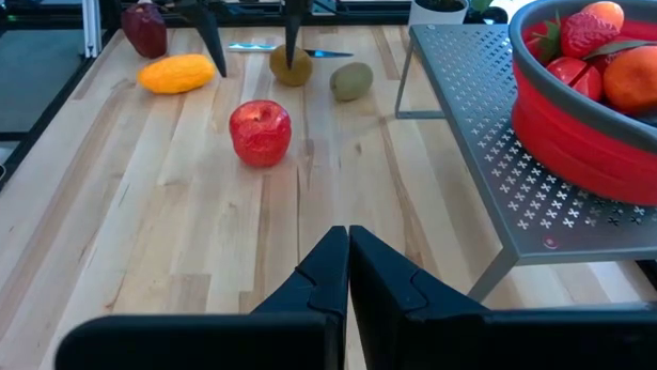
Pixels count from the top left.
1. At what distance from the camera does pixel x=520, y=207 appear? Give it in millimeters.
about 243 millimetres
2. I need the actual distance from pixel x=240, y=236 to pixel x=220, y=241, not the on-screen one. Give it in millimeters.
about 22 millimetres
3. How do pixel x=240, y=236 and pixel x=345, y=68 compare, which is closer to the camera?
pixel x=240, y=236
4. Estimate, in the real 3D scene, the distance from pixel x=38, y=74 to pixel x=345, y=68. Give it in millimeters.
about 519 millimetres
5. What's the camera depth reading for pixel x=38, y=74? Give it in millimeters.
about 574 millimetres
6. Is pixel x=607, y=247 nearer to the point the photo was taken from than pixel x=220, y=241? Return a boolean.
true
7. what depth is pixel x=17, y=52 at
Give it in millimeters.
about 617 millimetres
